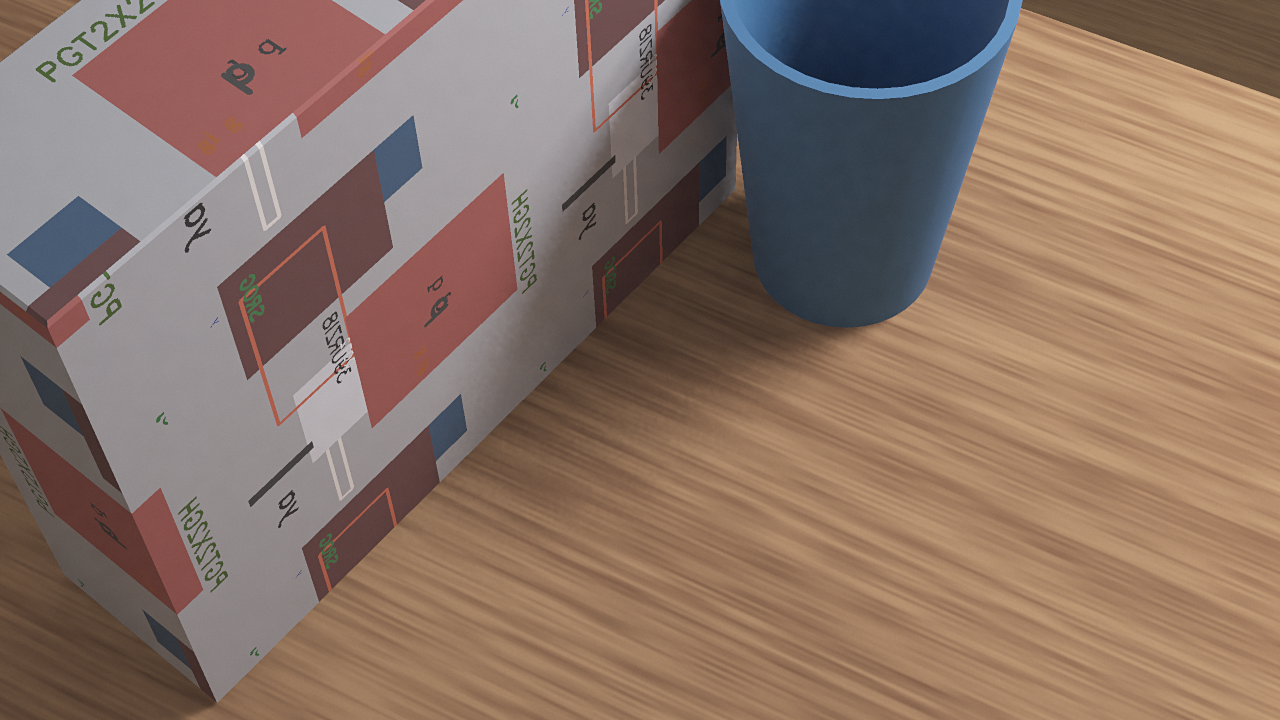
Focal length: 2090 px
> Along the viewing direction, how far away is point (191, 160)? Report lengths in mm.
386 millimetres.
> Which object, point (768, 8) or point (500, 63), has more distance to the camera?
Point (768, 8).
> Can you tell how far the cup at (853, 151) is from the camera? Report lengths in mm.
481 millimetres.
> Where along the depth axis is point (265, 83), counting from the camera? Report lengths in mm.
396 millimetres.
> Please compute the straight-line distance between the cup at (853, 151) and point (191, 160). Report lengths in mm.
163 millimetres.
